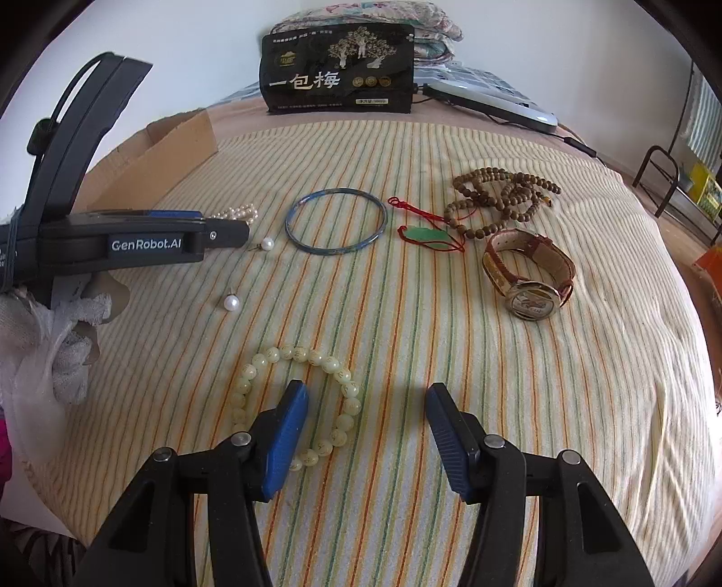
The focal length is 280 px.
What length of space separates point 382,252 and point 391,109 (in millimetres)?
309

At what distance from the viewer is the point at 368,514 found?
92mm

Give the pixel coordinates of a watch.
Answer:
(528,273)

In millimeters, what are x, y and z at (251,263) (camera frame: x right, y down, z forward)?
(-70, -32, 164)

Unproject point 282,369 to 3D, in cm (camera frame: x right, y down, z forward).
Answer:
(-3.8, 2.7, 12.8)

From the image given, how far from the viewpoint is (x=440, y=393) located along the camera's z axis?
3.96 inches

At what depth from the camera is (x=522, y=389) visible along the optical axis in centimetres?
11.7

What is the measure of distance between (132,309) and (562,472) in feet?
0.807

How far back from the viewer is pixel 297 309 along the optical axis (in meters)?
0.145

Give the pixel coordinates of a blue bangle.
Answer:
(336, 221)

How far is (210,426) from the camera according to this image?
11.1 centimetres

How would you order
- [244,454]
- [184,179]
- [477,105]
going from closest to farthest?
1. [244,454]
2. [184,179]
3. [477,105]

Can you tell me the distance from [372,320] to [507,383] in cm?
7.5

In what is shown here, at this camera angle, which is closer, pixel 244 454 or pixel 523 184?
pixel 244 454

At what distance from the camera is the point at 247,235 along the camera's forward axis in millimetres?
172

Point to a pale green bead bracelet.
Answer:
(330,365)

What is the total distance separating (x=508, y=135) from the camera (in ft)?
0.955

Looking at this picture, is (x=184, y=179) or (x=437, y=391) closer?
(x=437, y=391)

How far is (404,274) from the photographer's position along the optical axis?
15.4 centimetres

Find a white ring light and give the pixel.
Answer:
[496, 102]

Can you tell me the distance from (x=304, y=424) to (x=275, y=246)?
11.4 cm
